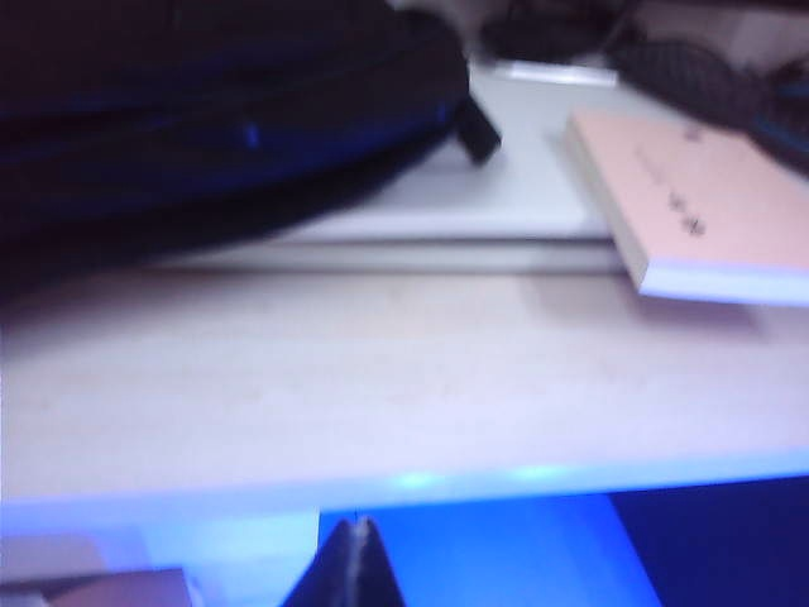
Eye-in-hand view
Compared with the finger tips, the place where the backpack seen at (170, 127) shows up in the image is higher.
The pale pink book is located 35.6 cm from the end effector's fingertips.
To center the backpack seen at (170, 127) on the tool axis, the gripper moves 10.0 cm left and 2.5 cm up.
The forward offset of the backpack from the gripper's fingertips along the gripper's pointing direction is 19.3 cm.
